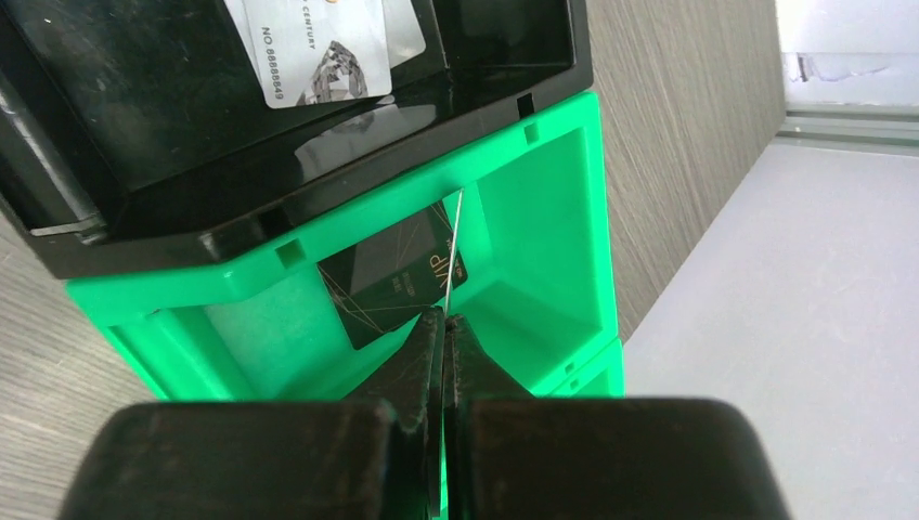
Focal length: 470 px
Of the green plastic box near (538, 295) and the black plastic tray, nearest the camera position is the black plastic tray.
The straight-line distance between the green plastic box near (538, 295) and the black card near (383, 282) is 8.1 centimeters.
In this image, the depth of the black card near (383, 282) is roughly 23.1 centimeters.
